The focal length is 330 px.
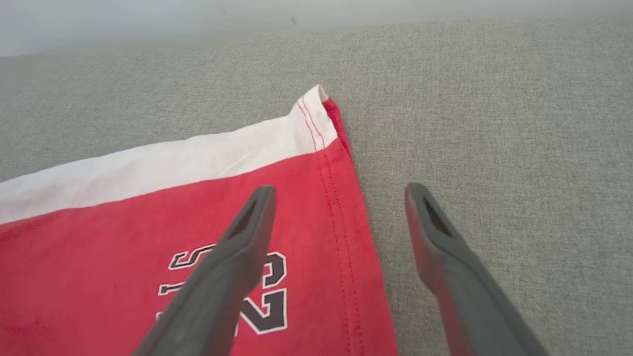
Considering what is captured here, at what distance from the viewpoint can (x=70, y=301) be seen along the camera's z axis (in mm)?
174

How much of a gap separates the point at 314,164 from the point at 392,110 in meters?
0.057

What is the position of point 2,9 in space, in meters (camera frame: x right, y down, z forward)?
(-0.505, -0.271, 0.553)

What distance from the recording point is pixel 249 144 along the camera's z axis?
210 mm

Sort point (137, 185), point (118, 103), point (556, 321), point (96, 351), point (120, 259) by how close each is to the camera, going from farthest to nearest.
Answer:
point (118, 103) → point (137, 185) → point (120, 259) → point (96, 351) → point (556, 321)

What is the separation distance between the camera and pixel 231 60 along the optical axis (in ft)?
0.890

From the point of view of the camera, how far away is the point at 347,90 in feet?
0.697

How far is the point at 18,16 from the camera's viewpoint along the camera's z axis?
55.7 centimetres

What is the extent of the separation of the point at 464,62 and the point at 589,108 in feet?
0.247

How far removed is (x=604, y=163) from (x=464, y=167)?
66mm

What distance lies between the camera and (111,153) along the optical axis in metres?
0.242

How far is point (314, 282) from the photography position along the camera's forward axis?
144 mm

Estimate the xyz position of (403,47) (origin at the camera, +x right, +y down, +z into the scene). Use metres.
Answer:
(0.060, -0.091, 0.223)

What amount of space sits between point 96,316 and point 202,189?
80 mm

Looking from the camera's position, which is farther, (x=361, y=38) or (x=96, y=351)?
(x=361, y=38)

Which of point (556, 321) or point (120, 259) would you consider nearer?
point (556, 321)

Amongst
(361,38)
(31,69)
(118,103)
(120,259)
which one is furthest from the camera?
(31,69)

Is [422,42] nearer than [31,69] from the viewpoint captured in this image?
Yes

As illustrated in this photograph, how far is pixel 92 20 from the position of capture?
20.70 inches

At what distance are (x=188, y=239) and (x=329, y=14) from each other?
340 millimetres

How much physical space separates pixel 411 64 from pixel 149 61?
0.229 m

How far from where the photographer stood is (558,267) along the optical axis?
0.127m

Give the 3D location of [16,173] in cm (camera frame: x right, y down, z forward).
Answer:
(-22.9, -0.3, 26.4)
